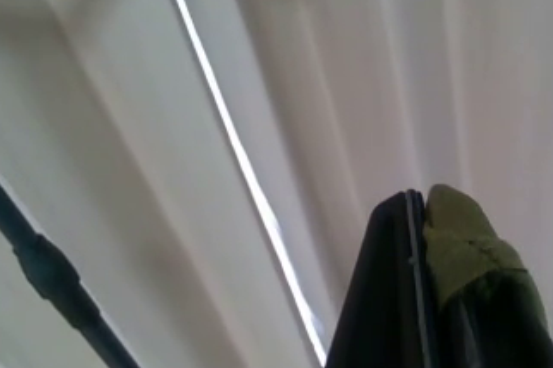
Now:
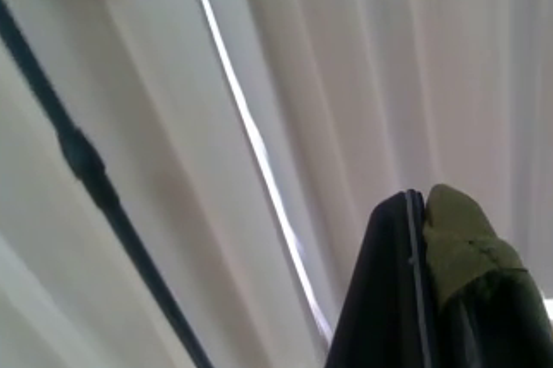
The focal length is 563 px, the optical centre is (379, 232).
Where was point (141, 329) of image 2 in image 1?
out of view
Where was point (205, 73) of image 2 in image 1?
[203, 137]
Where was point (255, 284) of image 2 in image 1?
[262, 357]
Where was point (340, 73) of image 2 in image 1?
[366, 129]
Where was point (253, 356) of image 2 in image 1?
out of view
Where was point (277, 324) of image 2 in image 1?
out of view
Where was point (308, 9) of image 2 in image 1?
[327, 56]
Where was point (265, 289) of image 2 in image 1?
[274, 362]
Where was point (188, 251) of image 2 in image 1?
[185, 328]
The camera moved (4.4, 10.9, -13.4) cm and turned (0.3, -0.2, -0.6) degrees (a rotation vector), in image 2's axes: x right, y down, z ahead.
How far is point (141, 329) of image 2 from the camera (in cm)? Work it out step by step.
Match in image 1: out of view, so can't triangulate
Depth by eye ≈ 107.0 cm
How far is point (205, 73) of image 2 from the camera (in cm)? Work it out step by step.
Match in image 1: (203, 137)
Lens distortion: small
Corrected for the turn = (203, 137) rotated by (-0.3, 0.2, 0.6) degrees = (206, 138)
Disparity in y = 138 - 73 = 65 px
Pixels from centre = 138 - 232 = -94 px
Depth = (focal length · move down - pixels from centre · move ahead) / disparity = (563 · 10.9 - (-94) · (-13.4)) / 65 = (6136.7 - 1259.6) / 65 = 4877.1 / 65 = 75.0 cm
